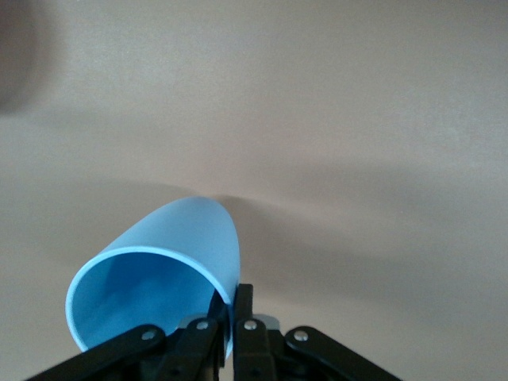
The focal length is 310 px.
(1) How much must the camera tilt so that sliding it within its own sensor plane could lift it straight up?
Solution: 77°
